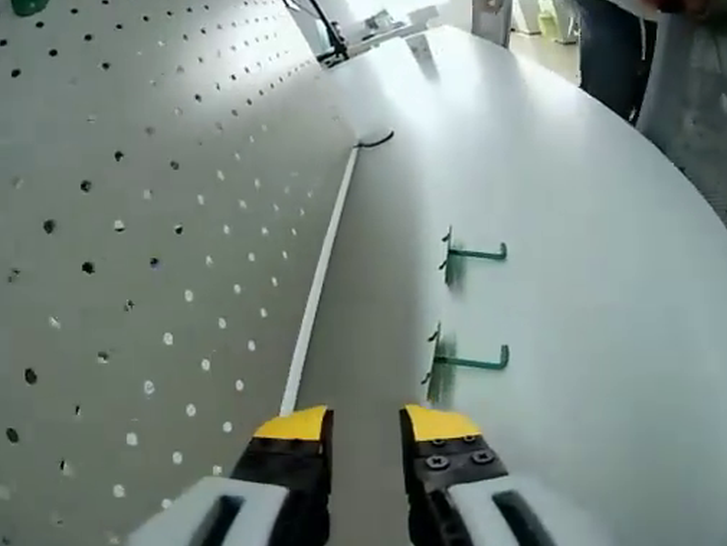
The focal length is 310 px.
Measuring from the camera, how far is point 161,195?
127mm

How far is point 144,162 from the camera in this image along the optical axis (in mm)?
117

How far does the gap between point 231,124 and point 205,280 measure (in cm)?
11.3

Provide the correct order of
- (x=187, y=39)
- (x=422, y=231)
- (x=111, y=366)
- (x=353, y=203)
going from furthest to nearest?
(x=353, y=203), (x=422, y=231), (x=187, y=39), (x=111, y=366)

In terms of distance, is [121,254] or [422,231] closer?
[121,254]

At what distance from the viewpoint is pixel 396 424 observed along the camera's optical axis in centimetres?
15.4

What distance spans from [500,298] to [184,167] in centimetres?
20.2

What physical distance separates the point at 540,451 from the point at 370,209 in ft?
0.84

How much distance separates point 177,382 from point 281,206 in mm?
152

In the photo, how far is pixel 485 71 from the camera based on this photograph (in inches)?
18.15

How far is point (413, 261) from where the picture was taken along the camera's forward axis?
0.23 m

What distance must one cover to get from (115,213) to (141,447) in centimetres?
10.3

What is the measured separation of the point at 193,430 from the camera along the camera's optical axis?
11.7 cm

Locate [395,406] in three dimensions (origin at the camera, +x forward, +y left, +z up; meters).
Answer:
(0.161, -0.018, -0.076)

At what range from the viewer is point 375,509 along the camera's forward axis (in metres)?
0.12

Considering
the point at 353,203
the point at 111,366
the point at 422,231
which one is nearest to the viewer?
the point at 111,366

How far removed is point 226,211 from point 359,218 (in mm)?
152

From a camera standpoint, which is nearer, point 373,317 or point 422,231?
point 373,317

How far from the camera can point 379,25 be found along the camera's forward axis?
2.86m

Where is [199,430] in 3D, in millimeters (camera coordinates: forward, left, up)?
(120, 81, -78)

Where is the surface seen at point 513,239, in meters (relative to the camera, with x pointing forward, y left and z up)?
(0.199, -0.107, 0.023)

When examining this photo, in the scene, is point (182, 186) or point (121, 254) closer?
point (121, 254)

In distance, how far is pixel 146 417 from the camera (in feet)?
0.32
